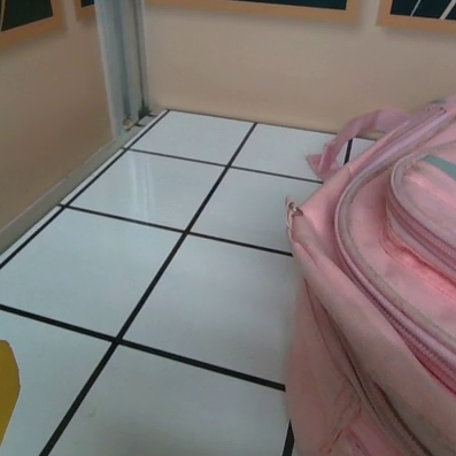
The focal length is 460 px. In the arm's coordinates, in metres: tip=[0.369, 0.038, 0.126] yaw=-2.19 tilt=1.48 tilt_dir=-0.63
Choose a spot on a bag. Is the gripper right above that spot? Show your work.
Bag: at (455, 238)
Spot straight below the gripper: below the image
Gap right in the image ≈ 0.089 m
Gap up in the image ≈ 0.085 m
Image right, in the arm's axes = (cos(yaw), sin(yaw)) = (cos(-2.19), sin(-2.19)) = (-0.580, -0.814)
Image up, in the arm's axes = (-sin(yaw), cos(yaw)) = (0.814, -0.580)
Move = gap right × image right + gap up × image up = 0.089 × (-0.580, -0.814) + 0.085 × (0.814, -0.580) = (0.018, -0.122) m
Goal = tip + move = (0.369, 0.038) + (0.018, -0.122) = (0.387, -0.084) m
Length of the move = √(0.018² + (-0.122)²) = 0.123 m
Lined up (within 0.02 m)? 0.123 ≥ 0.02, so no
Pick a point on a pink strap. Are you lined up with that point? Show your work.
Pink strap: at (383, 120)
Spot straight below the gripper: below the image
Gap right in the image ≈ 0.153 m
Gap up in the image ≈ 0.377 m
Image right, in the arm's axes = (cos(yaw), sin(yaw)) = (cos(-2.19), sin(-2.19)) = (-0.580, -0.814)
Image up, in the arm's axes = (-sin(yaw), cos(yaw)) = (0.814, -0.580)
Move = gap right × image right + gap up × image up = 0.153 × (-0.580, -0.814) + 0.377 × (0.814, -0.580) = (0.218, -0.343) m
Goal = tip + move = (0.369, 0.038) + (0.218, -0.343) = (0.587, -0.305) m
Length of the move = √(0.218² + (-0.343)²) = 0.406 m
Lined up (within 0.02 m)? 0.406 ≥ 0.02, so no
